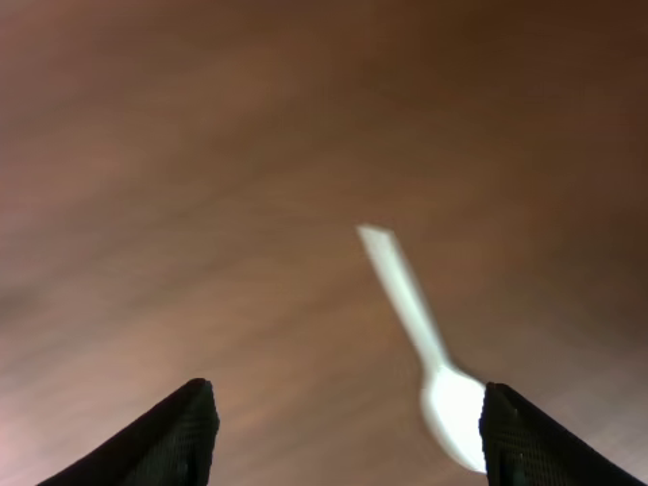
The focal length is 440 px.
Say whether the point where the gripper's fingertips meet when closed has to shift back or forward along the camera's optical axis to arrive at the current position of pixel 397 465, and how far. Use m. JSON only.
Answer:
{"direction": "forward", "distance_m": 0.174}

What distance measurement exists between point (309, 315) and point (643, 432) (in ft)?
0.735

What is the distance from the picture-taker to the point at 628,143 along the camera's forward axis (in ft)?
0.993

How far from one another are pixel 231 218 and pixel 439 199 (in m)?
0.145

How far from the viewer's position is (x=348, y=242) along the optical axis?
0.299 metres

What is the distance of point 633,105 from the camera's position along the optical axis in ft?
1.012

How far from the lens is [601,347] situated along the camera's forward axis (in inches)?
10.85

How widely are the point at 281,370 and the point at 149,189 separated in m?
0.156

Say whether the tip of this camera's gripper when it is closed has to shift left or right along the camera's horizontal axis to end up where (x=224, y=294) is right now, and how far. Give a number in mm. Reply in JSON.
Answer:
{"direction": "left", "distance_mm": 71}

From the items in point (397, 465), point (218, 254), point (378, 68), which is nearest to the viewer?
point (397, 465)

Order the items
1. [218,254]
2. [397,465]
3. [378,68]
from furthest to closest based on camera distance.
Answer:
[378,68], [218,254], [397,465]

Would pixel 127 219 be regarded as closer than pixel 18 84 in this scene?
Yes

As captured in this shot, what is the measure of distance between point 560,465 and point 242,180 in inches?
10.98

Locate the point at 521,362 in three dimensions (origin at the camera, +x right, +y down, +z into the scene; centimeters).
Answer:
(12.8, 7.7, 27.6)

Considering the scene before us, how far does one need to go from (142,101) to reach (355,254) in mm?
195

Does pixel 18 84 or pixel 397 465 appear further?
pixel 18 84

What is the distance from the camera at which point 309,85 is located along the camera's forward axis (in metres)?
0.325

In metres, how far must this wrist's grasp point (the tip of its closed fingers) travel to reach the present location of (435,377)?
0.201

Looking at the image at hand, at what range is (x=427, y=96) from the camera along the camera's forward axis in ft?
1.045

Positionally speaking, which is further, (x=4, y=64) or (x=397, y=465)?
(x=4, y=64)

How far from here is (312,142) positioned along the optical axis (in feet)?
1.035

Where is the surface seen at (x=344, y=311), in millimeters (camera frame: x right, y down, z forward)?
(14, 45, 290)

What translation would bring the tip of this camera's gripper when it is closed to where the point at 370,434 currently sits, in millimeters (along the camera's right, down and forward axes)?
(24, 85, 178)

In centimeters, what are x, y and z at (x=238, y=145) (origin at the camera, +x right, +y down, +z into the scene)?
(-6.1, -7.0, 31.8)

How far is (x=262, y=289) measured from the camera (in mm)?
296

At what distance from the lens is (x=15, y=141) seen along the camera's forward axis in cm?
32.8

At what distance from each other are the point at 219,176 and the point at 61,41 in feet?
0.556
